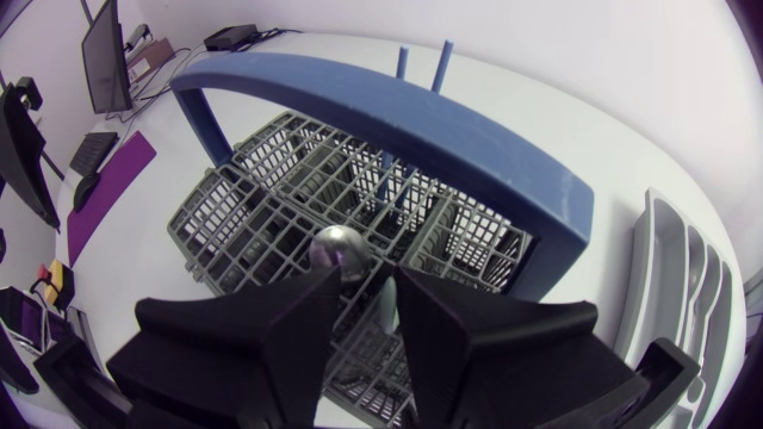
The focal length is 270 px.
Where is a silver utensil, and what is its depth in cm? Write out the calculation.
Pixel: (340, 247)
Edge pixels: (312, 239), (371, 266)
Apparent span = sqrt((371 - 312)^2 + (266 - 239)^2) = 65 px
Actual span ≈ 2.9 cm
Distance from the camera = focal length * actual span / apparent span = 270 * 2.9 / 65 = 12.0 cm
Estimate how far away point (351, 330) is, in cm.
11.6
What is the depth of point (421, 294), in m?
0.071
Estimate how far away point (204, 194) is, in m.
0.175
